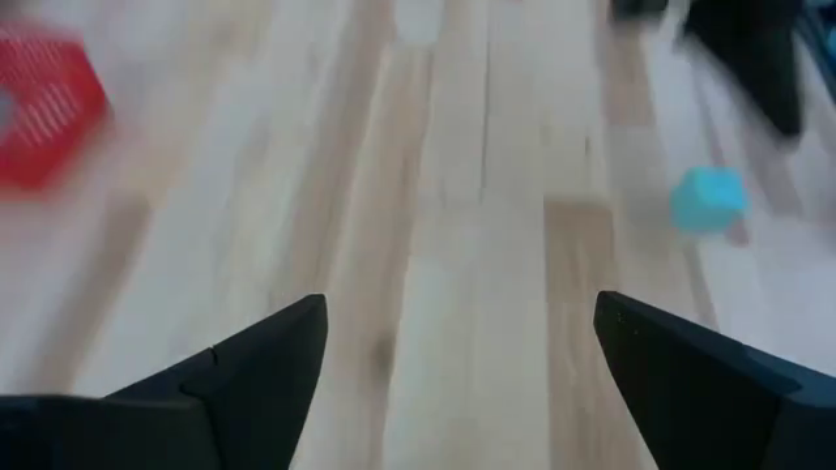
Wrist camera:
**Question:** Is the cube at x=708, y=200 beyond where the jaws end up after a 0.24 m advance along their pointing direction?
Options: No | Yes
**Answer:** No

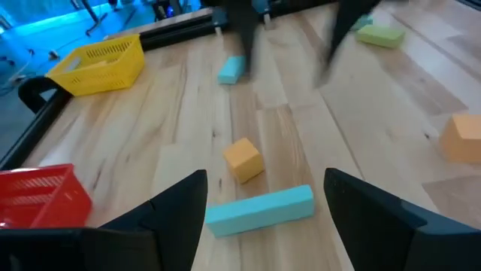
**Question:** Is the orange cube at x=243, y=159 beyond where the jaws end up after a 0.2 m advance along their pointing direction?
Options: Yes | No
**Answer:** No

